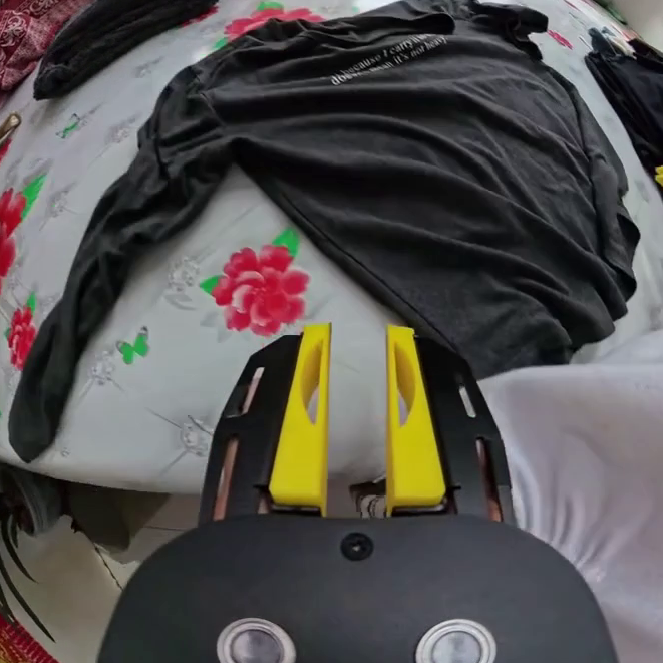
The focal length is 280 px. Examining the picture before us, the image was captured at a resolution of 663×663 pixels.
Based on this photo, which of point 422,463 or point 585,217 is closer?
point 422,463

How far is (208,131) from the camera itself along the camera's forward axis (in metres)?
0.25

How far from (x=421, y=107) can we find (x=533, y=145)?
0.15m

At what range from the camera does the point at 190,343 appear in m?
0.24

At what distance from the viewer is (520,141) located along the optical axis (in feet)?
0.82

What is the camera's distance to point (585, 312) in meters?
0.23

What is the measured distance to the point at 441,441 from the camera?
0.234ft

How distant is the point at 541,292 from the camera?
238mm

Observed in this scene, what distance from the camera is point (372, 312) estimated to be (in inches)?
9.59

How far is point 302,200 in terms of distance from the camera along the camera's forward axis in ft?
0.81

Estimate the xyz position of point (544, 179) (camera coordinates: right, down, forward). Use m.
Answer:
(0.254, -0.187, 0.248)

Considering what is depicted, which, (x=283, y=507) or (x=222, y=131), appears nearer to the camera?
(x=283, y=507)

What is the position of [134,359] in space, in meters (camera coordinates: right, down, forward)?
(-0.192, 0.027, 0.239)

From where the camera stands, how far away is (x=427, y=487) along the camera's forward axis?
2.40 inches

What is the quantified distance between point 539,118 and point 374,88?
234mm

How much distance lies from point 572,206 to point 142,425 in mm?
538

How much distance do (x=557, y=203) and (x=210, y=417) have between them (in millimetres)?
440

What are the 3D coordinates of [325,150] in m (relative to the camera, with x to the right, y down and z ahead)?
(-0.010, -0.181, 0.250)

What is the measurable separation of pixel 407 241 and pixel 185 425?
10.39 inches

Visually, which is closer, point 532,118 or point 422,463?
point 422,463

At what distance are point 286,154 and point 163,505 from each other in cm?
139.3
